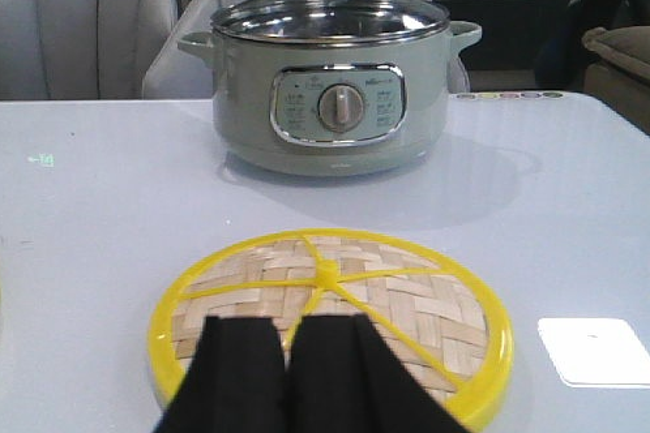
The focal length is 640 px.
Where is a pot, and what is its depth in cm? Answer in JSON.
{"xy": [329, 68], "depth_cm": 55.2}
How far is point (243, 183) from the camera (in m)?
0.631
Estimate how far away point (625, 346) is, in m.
0.395
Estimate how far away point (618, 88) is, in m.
1.498
